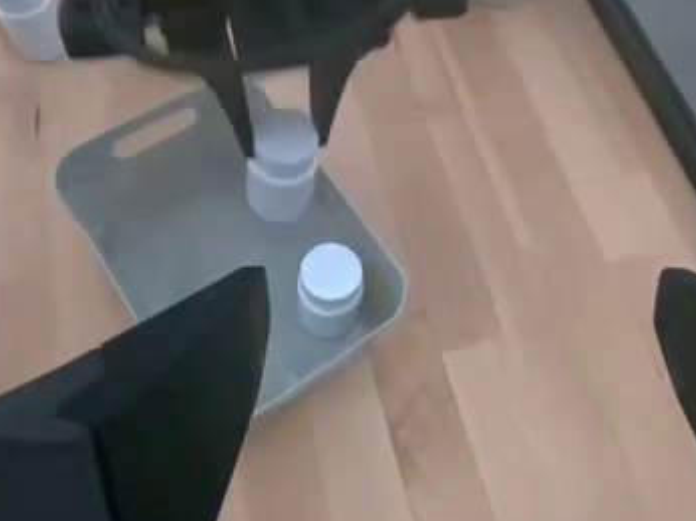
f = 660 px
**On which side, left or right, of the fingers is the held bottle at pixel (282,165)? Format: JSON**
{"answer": "left"}

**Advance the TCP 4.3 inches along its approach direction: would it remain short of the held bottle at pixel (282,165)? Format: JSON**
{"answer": true}

